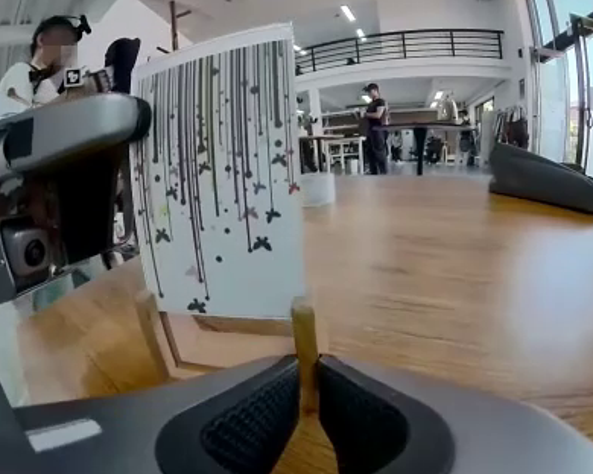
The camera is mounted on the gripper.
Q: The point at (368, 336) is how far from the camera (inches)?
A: Roughly 5.8 in from the viewpoint.
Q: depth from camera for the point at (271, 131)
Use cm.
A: About 9.2 cm.
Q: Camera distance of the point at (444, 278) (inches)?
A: 7.7 in from the camera.
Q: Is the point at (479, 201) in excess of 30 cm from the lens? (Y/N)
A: Y
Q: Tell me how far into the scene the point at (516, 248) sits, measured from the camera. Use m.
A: The camera is 0.222 m from the point at (516, 248).
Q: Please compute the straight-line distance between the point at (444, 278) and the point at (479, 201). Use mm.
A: Somewhere around 372 mm.
